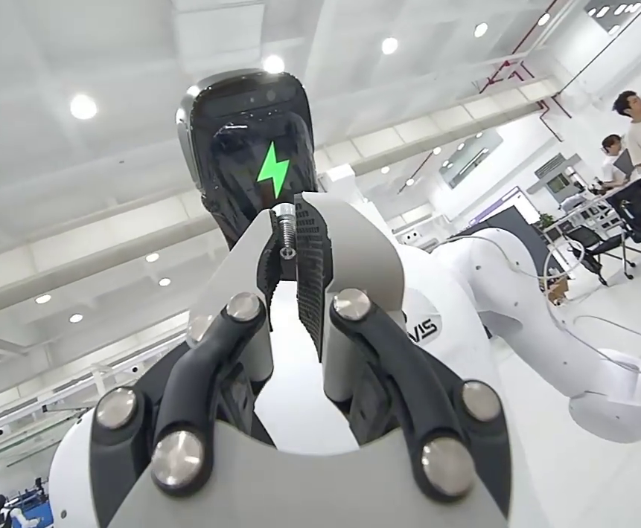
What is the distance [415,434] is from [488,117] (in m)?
6.112

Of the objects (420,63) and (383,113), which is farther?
(383,113)

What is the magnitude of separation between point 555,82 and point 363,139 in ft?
11.093

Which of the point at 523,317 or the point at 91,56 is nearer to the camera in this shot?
the point at 523,317

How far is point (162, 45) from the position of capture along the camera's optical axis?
9.233 feet

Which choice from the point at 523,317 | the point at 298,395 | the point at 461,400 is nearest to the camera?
the point at 461,400

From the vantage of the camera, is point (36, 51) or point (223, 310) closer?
point (223, 310)

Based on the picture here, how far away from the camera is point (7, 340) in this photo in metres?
4.966

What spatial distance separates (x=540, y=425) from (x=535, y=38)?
539.7 cm

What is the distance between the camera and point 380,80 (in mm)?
4285

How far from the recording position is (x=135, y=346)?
588.4 cm

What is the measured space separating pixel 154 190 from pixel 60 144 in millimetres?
1184

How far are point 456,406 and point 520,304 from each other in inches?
17.70

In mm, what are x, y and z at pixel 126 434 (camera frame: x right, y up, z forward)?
(-36, -32, 69)

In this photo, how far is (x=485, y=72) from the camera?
16.701ft

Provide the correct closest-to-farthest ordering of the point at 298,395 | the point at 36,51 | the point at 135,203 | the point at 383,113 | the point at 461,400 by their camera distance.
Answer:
the point at 461,400
the point at 298,395
the point at 36,51
the point at 135,203
the point at 383,113

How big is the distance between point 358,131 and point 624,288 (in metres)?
3.590

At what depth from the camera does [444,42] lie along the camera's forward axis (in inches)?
163.96

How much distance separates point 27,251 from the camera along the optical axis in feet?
12.822

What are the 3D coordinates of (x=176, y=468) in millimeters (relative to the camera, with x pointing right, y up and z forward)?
(-23, -32, 59)

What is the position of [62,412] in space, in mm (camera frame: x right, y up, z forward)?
(-3767, -2156, 5305)

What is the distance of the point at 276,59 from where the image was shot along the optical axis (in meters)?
3.388

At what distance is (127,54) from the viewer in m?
2.756
